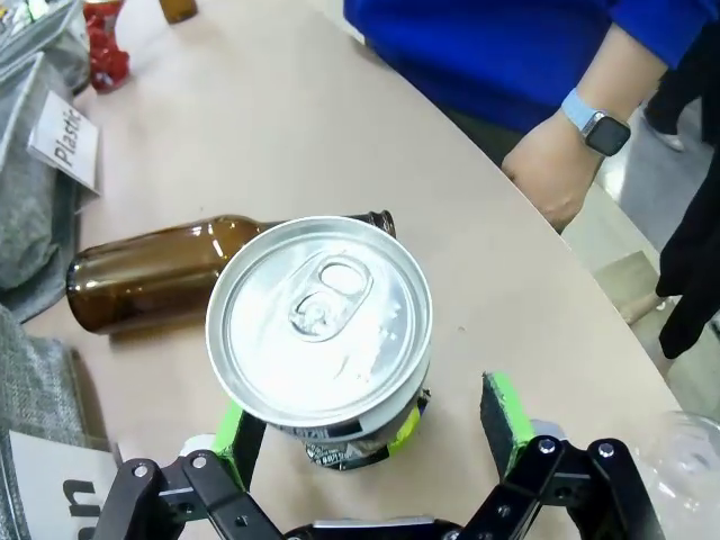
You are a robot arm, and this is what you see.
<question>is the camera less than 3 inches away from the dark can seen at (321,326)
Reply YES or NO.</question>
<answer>NO</answer>
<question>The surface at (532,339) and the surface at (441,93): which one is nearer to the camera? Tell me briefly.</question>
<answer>The surface at (532,339).</answer>
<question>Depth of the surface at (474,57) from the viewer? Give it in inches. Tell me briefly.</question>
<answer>It's 11.7 inches away.</answer>
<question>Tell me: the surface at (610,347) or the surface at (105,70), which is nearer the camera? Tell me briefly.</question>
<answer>The surface at (610,347) sits closer.</answer>
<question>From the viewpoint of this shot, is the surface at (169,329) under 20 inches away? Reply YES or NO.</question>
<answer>YES</answer>
